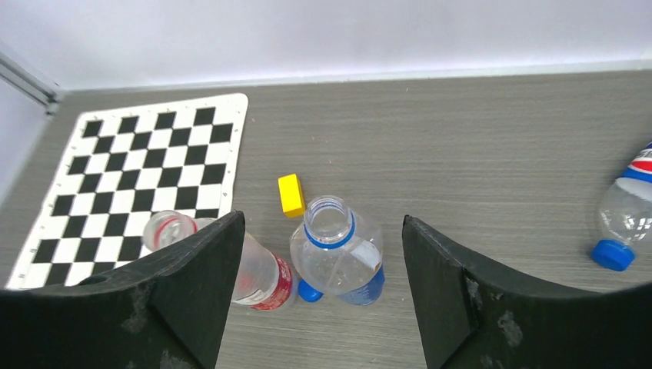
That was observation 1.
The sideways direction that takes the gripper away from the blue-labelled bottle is left.
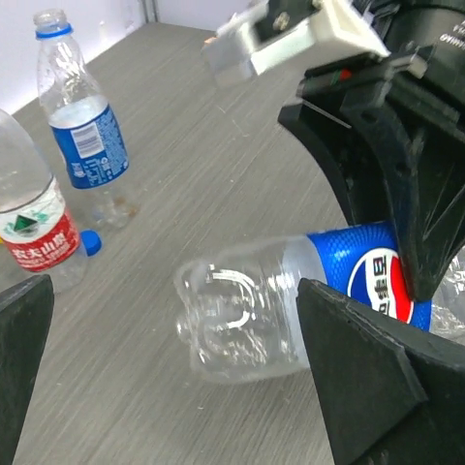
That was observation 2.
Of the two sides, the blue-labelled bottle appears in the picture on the left.
